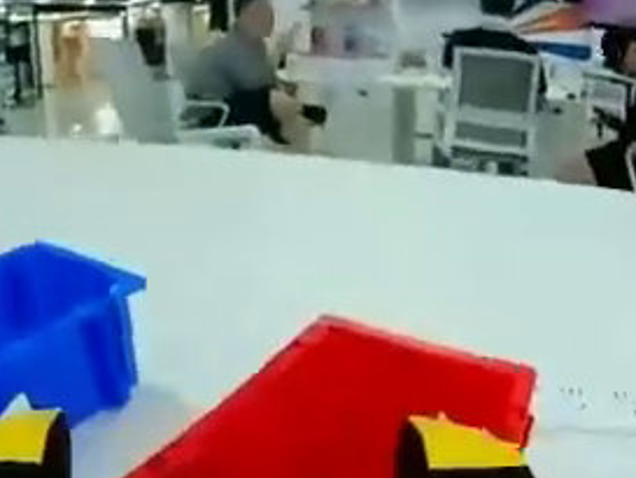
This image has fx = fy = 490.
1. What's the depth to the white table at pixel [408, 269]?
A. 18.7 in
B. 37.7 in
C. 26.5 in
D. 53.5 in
A.
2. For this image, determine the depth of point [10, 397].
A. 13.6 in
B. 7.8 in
B.
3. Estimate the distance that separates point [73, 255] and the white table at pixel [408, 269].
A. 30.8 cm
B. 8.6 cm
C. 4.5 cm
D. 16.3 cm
A.
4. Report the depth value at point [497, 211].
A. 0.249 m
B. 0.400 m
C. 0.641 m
C.
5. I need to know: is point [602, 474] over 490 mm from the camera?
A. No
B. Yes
A.
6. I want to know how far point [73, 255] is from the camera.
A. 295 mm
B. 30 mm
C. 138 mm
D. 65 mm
A.
